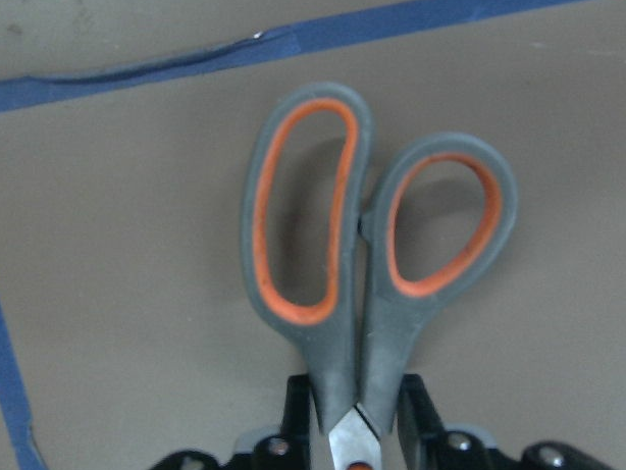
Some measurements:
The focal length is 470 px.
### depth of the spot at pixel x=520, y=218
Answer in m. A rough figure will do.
0.17 m

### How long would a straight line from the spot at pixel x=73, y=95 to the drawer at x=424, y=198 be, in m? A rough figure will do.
I can't tell, because I don't see any drawer.

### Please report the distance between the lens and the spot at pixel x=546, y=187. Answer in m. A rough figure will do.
0.16 m

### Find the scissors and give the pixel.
x=350, y=294

